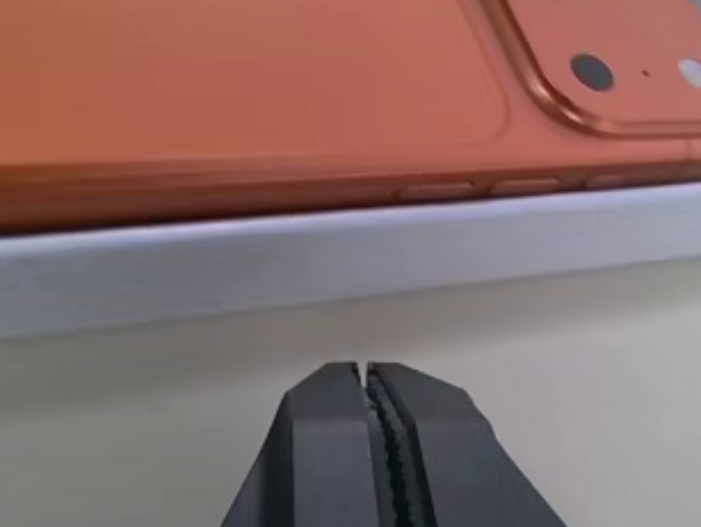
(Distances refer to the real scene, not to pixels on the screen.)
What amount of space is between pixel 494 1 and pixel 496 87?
18mm

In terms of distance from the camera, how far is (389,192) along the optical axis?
11.8cm

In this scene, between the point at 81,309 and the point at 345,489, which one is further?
the point at 81,309

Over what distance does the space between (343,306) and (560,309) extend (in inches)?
1.39

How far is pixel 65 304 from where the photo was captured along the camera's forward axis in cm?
10.3

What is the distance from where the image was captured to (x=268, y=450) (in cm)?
7.8

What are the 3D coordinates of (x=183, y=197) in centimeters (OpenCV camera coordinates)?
(-2.0, -0.8, 10.5)

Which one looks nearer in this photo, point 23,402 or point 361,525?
point 361,525

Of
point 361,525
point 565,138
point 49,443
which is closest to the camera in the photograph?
point 361,525

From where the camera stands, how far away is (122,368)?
10.8cm

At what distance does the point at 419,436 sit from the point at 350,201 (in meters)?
0.05

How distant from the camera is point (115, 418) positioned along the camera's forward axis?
10.3cm

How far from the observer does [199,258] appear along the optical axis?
0.345 feet

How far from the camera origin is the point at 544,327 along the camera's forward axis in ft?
0.44

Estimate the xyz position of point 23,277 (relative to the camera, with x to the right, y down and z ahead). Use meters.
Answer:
(-0.036, 0.001, 0.096)

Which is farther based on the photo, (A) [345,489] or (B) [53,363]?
(B) [53,363]

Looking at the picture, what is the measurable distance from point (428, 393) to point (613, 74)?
0.256 feet

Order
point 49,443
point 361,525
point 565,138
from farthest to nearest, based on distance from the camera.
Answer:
point 565,138
point 49,443
point 361,525

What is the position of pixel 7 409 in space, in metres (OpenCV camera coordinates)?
(-0.039, 0.017, 0.100)

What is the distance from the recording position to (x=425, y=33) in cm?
13.6

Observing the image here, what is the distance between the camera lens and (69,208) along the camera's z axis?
0.327 ft

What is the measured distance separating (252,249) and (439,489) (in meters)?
0.05

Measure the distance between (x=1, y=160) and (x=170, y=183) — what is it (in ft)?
0.06
